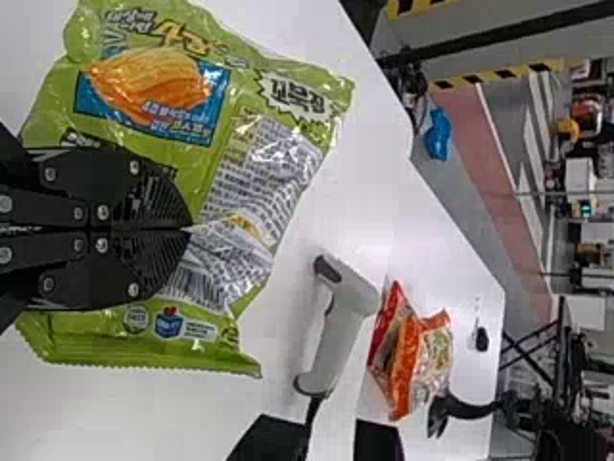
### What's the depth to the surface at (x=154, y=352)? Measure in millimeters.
223 mm

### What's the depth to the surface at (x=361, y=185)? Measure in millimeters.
604 mm

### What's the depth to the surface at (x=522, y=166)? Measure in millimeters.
5767 mm

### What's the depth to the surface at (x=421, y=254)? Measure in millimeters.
893 mm

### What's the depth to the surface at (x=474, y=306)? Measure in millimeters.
1221 mm

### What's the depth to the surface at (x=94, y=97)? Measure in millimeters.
215 mm

